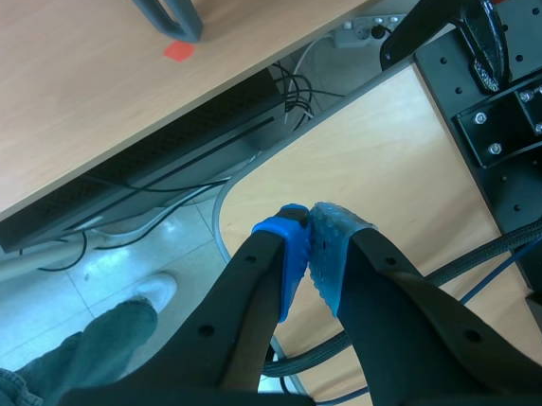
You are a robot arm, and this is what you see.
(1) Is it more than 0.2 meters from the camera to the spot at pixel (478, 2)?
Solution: Yep
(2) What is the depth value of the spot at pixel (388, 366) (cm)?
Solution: It's 8.6 centimeters away.
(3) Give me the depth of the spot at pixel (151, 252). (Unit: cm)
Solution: Roughly 106.2 centimeters from the viewpoint.
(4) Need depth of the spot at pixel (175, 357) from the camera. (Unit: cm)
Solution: About 6.4 centimeters from the camera.
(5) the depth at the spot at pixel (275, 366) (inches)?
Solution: Close to 13.8 inches.
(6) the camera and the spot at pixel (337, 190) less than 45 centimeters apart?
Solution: Yep
